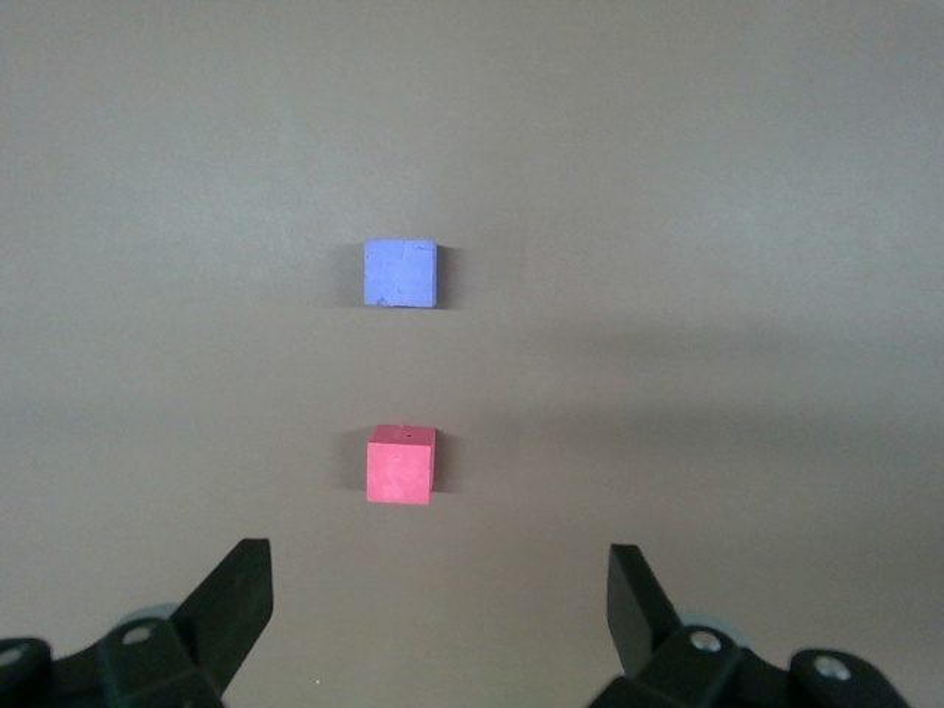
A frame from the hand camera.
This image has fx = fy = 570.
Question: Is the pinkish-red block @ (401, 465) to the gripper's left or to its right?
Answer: From what I can see, left.

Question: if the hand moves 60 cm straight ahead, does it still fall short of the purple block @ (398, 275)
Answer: no

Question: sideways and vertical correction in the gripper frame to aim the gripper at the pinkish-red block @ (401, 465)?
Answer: The gripper should go 6.1 cm left and 6.9 cm down.

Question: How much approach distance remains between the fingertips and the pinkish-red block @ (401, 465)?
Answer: 37.0 cm from the fingertips.

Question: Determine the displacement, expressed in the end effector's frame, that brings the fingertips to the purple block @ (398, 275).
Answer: The fingertips will meet the purple block @ (398, 275) after a gripper-frame move of 6.0 cm left, 10.7 cm up and 35.9 cm forward.

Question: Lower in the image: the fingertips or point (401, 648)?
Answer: Point (401, 648) is lower in the image.

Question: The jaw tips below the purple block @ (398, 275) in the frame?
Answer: Yes.

